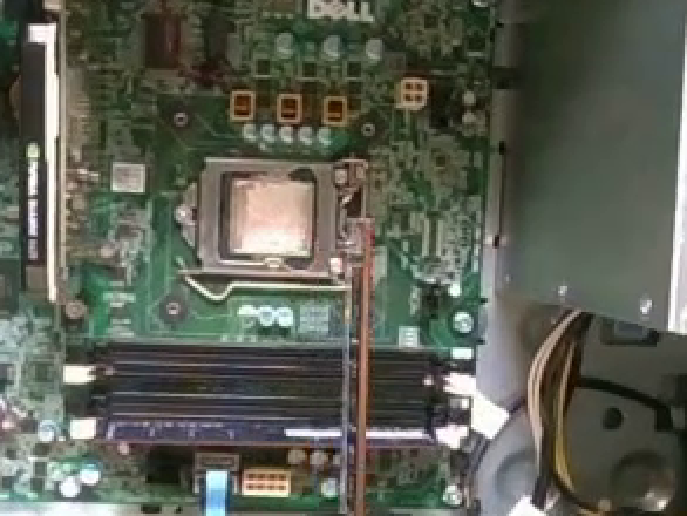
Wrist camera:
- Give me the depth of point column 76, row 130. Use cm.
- roughly 30.8 cm
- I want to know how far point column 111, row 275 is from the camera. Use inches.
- roughly 14.5 in
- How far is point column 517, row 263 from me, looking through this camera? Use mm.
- roughly 371 mm
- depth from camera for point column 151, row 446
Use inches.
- roughly 14.4 in
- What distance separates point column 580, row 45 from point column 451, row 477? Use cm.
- roughly 18.1 cm
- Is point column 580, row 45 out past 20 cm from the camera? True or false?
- true
